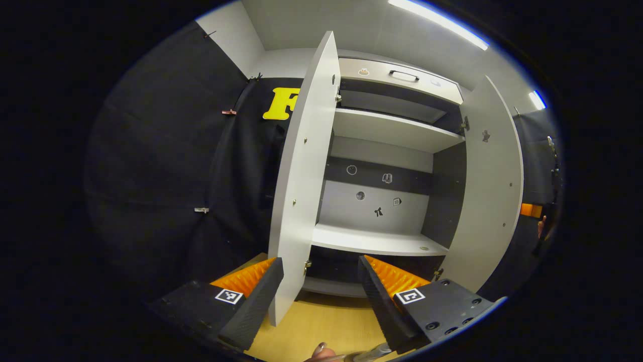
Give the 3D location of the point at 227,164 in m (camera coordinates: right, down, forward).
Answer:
(-0.607, -0.139, 0.912)

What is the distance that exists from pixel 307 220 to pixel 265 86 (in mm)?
1219

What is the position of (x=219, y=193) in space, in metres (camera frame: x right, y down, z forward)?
(-0.652, 0.075, 0.883)

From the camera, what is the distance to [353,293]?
1.355 ft

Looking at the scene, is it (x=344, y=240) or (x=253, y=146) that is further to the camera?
(x=253, y=146)

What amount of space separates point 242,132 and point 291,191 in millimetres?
950

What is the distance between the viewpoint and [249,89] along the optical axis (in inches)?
37.28

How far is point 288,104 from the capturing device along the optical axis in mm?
986

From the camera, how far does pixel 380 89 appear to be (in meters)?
0.48

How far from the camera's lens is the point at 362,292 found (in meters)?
0.41

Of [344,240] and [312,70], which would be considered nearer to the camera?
[312,70]

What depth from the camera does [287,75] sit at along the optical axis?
3.313 ft

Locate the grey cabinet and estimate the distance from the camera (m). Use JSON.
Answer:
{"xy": [382, 242], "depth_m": 0.498}

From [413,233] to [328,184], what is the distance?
489 millimetres

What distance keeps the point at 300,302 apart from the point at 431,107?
1.03 m

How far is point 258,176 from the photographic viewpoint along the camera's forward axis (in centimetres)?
95.1

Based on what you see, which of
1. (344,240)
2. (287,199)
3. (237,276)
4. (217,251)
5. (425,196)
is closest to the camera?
(237,276)

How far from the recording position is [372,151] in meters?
0.70

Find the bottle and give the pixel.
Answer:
(373,353)
